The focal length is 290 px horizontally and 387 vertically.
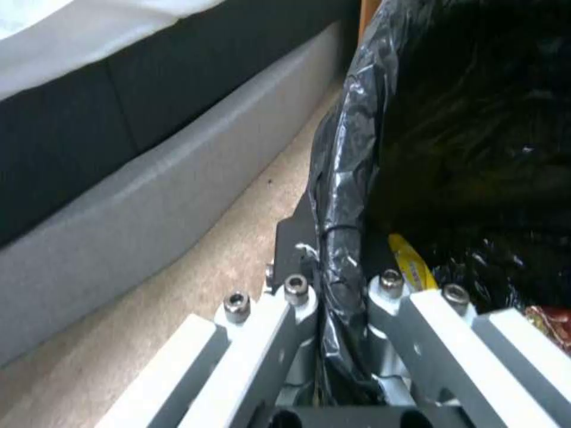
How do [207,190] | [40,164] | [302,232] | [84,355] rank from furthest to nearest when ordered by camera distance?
1. [207,190]
2. [84,355]
3. [40,164]
4. [302,232]

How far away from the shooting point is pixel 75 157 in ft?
1.26

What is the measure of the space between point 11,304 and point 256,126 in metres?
0.44

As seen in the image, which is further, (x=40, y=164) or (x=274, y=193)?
(x=274, y=193)

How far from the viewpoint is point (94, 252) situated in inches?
17.15

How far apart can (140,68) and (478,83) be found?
1.361ft

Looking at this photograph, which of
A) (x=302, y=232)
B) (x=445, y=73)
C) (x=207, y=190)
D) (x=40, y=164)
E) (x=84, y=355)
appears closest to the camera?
(x=302, y=232)

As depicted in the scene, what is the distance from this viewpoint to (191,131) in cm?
49.8

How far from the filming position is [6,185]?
0.34 meters

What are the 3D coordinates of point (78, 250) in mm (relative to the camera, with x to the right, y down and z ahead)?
(-303, 37, 419)

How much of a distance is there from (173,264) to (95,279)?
124 mm

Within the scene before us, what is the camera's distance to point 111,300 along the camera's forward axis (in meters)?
0.49

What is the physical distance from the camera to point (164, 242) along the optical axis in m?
0.51

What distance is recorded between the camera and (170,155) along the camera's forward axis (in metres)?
0.47

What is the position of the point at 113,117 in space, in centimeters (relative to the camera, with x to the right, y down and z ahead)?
(-24.4, -10.5, 40.6)

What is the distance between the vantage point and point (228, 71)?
0.53m

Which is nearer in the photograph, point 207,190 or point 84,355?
point 84,355

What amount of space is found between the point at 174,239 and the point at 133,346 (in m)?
0.15

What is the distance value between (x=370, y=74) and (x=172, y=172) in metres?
0.42

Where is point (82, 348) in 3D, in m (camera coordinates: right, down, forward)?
(-0.312, 0.153, 0.439)

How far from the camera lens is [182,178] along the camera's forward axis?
0.49 metres

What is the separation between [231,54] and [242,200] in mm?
218

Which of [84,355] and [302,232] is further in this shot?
[84,355]
